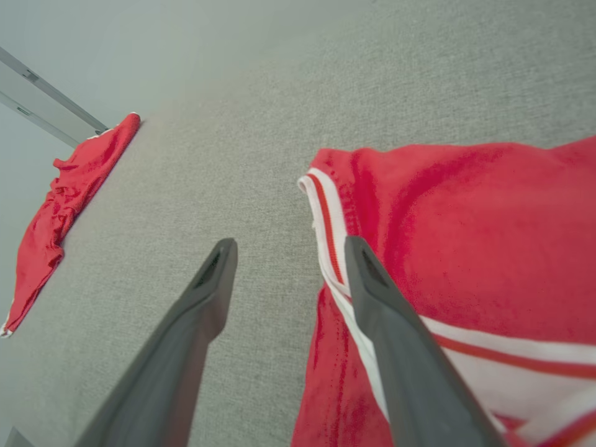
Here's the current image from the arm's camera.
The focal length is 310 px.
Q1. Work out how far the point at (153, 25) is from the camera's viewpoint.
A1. 0.675 m

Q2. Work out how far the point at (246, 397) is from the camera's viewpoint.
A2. 0.176 m

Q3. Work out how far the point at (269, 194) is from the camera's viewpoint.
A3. 0.231 m

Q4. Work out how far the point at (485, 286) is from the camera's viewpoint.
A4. 0.120 m

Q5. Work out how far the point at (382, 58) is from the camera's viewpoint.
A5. 0.240 m

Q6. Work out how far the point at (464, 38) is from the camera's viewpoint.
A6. 0.208 m

